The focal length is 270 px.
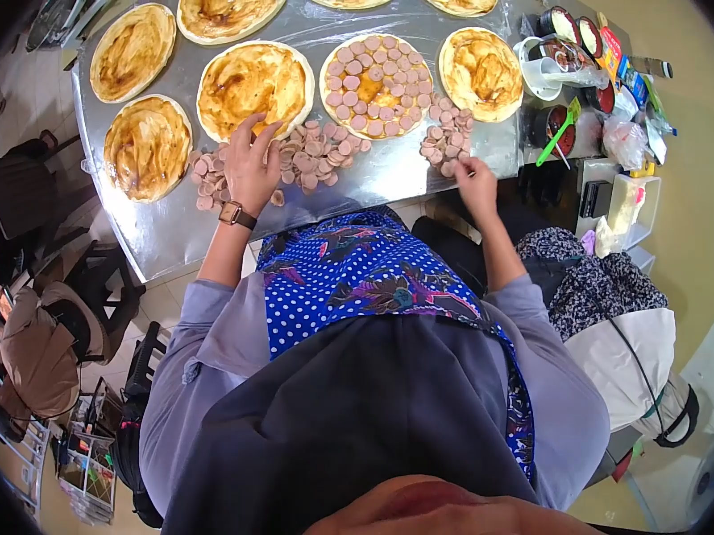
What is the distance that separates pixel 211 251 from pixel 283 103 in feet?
0.882

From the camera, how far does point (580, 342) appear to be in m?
0.441

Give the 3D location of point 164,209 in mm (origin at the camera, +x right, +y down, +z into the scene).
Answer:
(-379, -112, 432)

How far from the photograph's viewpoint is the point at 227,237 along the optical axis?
34.9 centimetres

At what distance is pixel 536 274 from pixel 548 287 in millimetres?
54

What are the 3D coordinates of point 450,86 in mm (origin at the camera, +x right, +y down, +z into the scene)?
(171, -339, 408)

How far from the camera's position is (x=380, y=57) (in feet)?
1.204

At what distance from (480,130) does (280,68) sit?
405 millimetres

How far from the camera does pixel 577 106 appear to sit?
0.445m

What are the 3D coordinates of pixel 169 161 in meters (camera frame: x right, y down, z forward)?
(-0.338, -0.189, 0.380)

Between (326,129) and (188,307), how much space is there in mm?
367

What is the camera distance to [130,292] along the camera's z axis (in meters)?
1.199

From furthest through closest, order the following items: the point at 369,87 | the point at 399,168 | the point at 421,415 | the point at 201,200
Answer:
the point at 399,168
the point at 201,200
the point at 369,87
the point at 421,415

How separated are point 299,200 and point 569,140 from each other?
71.7 cm

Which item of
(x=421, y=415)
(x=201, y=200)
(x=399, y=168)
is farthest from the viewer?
(x=399, y=168)

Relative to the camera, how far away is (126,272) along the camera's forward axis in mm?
1066

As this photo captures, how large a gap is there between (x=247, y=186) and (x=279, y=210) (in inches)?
5.67

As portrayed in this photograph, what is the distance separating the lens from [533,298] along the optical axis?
1.205 ft

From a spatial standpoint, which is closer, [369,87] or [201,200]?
[369,87]

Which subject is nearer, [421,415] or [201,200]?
[421,415]

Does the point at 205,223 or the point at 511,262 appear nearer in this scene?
the point at 511,262

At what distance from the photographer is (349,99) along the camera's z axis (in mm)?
400

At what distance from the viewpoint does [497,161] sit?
1.679ft
